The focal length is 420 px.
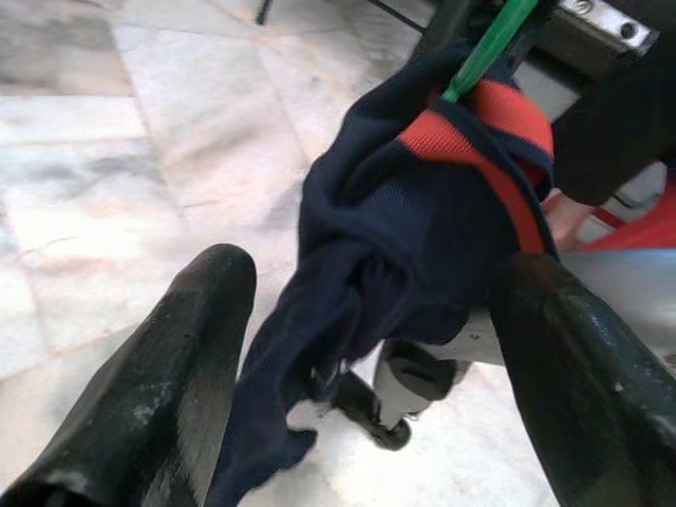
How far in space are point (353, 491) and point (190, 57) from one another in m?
0.97

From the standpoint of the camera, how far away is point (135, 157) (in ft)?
2.78

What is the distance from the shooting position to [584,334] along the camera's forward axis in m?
0.07

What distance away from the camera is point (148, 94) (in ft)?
2.99

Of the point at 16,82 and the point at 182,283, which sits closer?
the point at 182,283

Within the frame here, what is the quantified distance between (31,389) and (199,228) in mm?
375

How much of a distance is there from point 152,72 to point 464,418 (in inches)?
38.73

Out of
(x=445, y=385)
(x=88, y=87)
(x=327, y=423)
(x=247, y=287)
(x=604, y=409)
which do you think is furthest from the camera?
(x=88, y=87)

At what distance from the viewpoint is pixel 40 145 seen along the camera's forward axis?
80.4 centimetres

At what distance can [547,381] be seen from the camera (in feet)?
0.24

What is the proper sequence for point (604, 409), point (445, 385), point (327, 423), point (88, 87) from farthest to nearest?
point (88, 87), point (327, 423), point (445, 385), point (604, 409)

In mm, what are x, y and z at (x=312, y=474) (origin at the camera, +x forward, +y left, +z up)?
(692, 43, -358)

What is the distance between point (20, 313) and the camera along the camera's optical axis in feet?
2.22

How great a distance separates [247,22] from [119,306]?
78.3 cm

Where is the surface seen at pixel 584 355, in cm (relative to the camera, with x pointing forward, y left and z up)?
(6.5, -3.8, -1.5)

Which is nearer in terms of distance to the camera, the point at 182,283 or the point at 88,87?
the point at 182,283

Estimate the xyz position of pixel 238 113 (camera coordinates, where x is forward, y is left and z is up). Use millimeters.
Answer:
(964, 228, 326)

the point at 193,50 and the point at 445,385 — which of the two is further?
the point at 193,50

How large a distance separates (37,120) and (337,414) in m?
0.80

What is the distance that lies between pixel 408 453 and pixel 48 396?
59.5cm

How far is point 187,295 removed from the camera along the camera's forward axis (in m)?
0.07

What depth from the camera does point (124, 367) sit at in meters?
0.06

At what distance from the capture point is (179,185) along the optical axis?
85.3 centimetres
